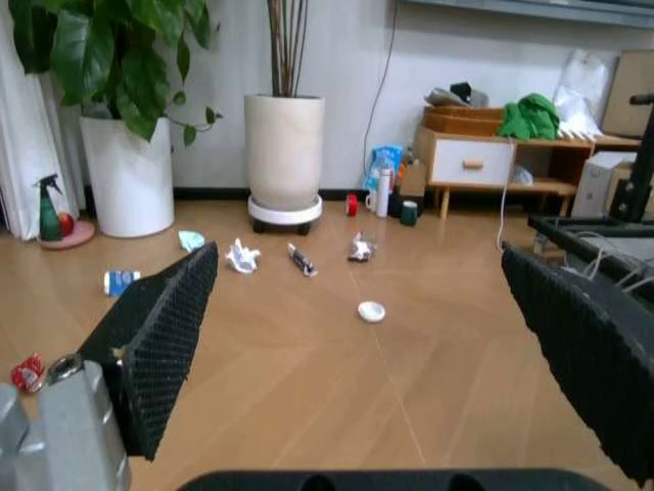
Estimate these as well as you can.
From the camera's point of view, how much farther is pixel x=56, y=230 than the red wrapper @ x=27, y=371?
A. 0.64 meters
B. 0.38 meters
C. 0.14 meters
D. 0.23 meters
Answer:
A
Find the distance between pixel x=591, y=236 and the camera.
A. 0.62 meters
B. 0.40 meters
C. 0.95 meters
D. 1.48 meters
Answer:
D
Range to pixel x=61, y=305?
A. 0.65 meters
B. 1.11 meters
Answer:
B
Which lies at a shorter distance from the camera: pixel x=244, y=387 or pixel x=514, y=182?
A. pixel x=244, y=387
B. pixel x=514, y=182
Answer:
A
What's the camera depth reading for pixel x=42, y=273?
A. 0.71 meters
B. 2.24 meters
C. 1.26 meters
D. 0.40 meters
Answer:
C
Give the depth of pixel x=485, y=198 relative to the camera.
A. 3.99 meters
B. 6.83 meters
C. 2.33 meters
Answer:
C
